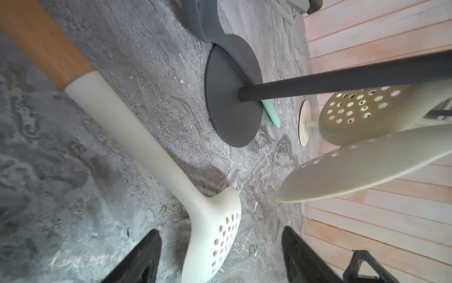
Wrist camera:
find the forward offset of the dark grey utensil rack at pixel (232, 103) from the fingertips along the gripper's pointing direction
14.1cm forward.
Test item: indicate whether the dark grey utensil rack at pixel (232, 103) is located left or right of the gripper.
Right.
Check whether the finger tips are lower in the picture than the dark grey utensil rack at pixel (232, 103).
Yes.
